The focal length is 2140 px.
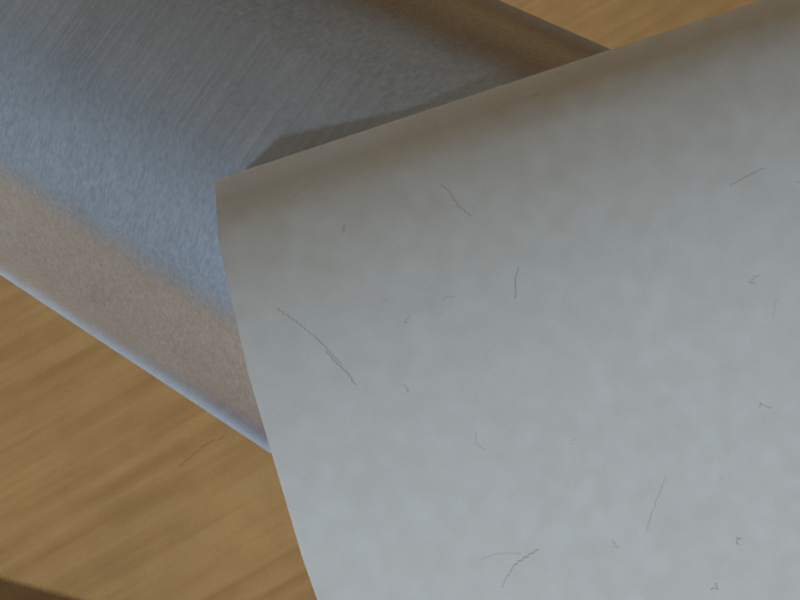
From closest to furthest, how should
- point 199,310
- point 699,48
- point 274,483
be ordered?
point 699,48 → point 199,310 → point 274,483

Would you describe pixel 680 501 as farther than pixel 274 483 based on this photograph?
No

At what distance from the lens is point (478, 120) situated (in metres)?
0.24

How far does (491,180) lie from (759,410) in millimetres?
39

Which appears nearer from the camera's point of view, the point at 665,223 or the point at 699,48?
the point at 665,223

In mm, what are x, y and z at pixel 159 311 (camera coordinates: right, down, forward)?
(-31, 2, 280)

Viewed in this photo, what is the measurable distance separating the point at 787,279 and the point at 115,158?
9.9 centimetres

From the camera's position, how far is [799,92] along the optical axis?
0.23 meters

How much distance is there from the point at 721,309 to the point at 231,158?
74 mm

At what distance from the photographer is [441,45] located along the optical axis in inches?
10.46

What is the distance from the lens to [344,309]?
226 mm

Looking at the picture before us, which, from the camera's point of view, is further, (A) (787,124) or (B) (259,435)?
(B) (259,435)

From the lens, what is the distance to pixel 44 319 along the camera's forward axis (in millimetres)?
763

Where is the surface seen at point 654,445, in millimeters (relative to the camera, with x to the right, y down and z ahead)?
(26, 15, 217)

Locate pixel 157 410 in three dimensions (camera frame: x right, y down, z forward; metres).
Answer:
(-0.085, 0.039, 0.749)

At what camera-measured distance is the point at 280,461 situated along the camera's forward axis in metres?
0.22

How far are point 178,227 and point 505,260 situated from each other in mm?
61

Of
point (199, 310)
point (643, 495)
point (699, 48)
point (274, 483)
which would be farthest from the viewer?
point (274, 483)

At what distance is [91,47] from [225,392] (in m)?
0.05

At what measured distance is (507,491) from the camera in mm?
217

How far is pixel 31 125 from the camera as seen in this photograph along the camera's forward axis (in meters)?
0.29

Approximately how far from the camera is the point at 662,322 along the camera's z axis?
22.0 centimetres

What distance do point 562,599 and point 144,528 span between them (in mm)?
532
